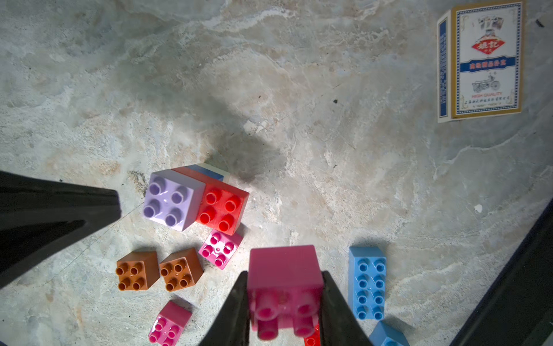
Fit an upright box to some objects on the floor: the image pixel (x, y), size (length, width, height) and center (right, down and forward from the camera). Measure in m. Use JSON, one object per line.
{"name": "brown toy brick", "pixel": [183, 269], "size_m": [0.034, 0.033, 0.024], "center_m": [-0.103, 0.097, 0.215]}
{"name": "brown toy brick", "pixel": [136, 270], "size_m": [0.034, 0.033, 0.023], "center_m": [-0.151, 0.098, 0.220]}

